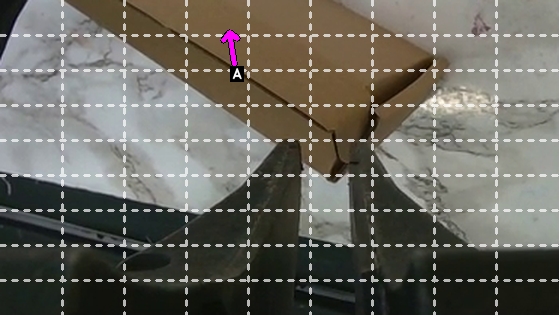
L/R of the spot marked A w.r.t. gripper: Left
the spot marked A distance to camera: 17 cm
